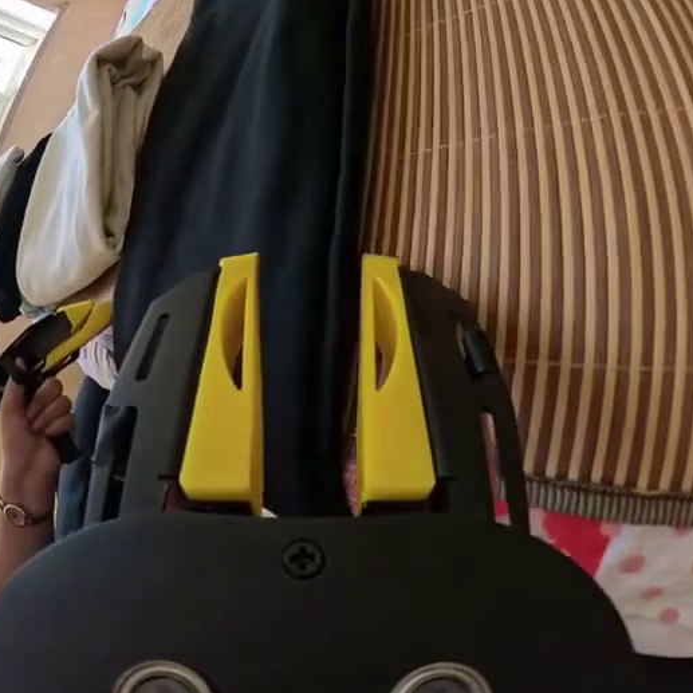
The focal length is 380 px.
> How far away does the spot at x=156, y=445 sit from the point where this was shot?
6.7 cm
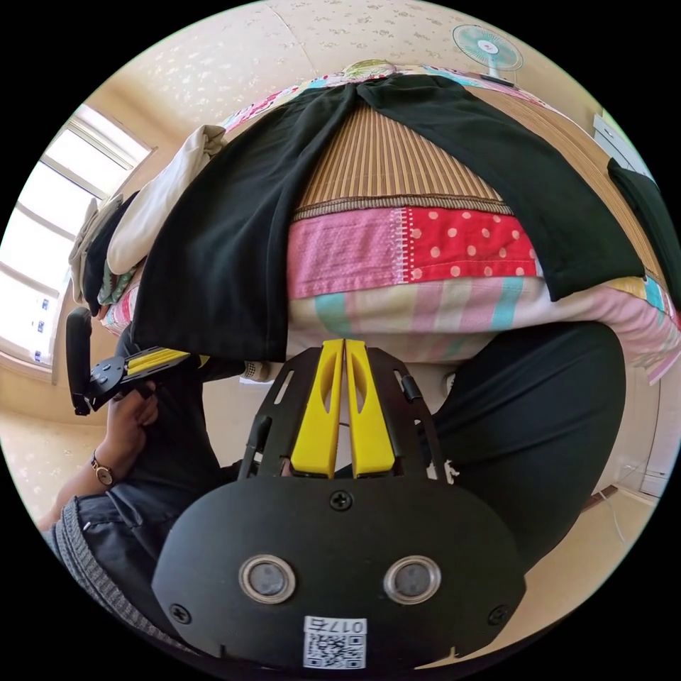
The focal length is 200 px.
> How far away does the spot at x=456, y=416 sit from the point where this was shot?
15.5 cm
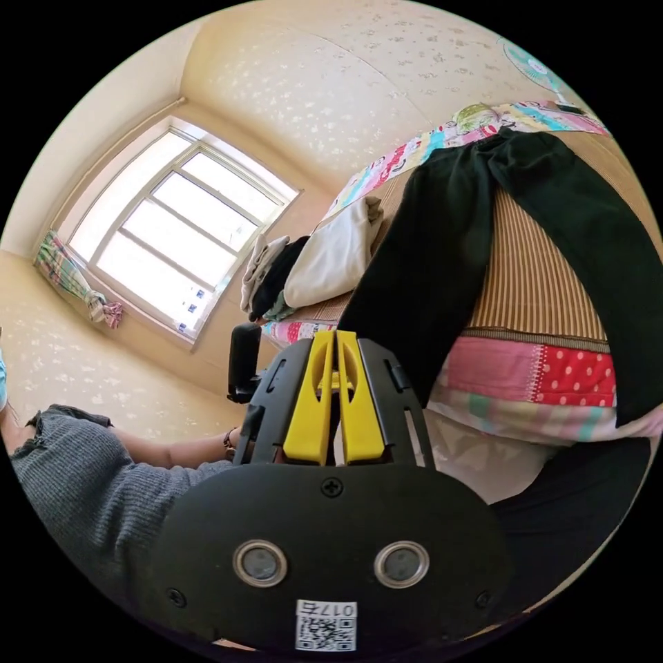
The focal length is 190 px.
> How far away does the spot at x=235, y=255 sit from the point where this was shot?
157.5 cm
